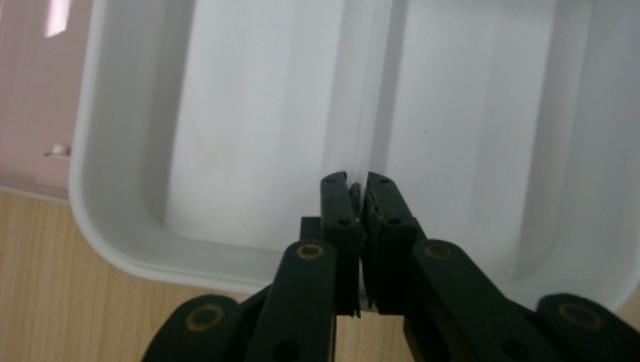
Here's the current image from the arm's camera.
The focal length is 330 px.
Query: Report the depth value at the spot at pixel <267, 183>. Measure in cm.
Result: The spot at pixel <267, 183> sits about 20.6 cm away.
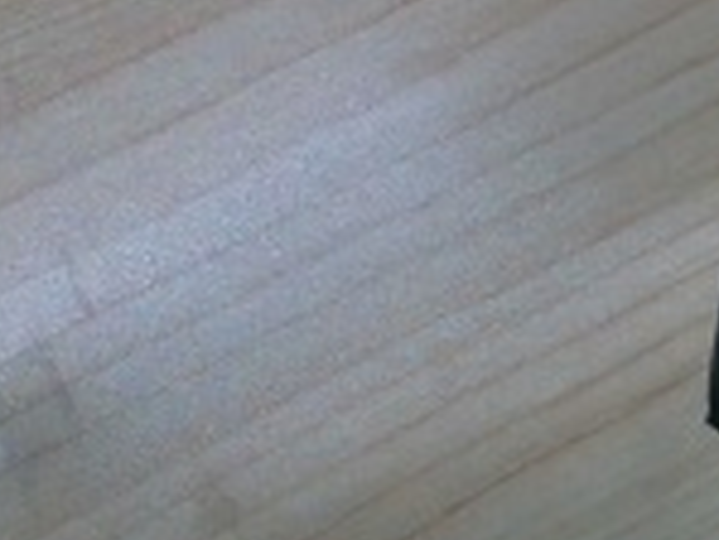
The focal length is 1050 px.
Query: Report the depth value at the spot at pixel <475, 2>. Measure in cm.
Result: The spot at pixel <475, 2> sits about 15.5 cm away.
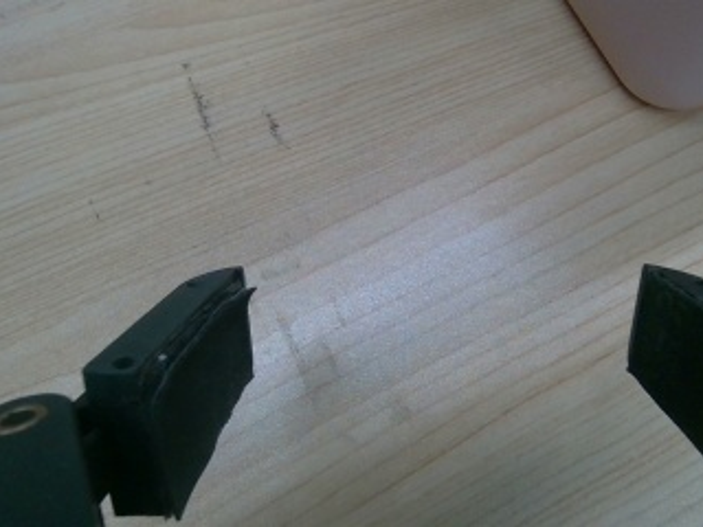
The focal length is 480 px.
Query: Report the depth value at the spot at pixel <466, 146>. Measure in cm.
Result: The spot at pixel <466, 146> sits about 15.7 cm away.
